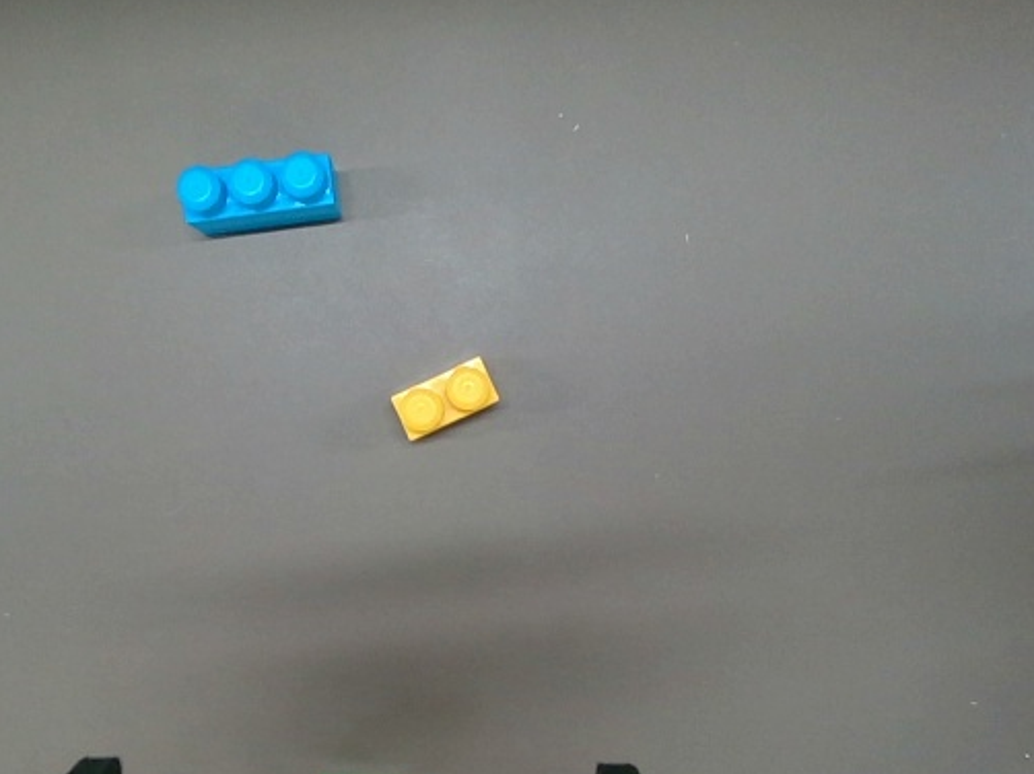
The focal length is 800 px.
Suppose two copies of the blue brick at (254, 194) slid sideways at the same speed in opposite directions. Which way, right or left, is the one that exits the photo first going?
Left.
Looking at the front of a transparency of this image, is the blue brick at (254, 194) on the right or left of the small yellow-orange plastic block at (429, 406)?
Left.
